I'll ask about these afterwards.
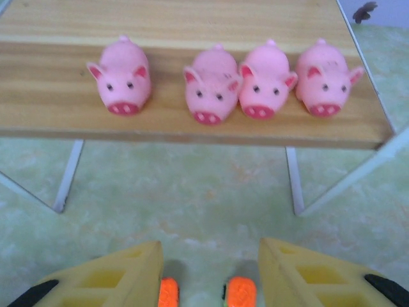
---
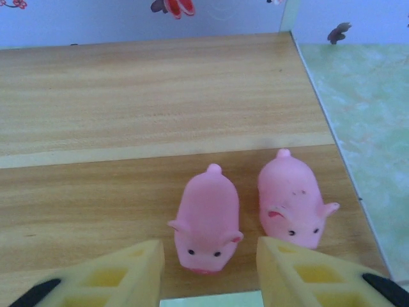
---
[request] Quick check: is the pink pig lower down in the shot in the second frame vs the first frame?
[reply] yes
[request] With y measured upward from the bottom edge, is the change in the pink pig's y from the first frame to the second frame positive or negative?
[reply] negative
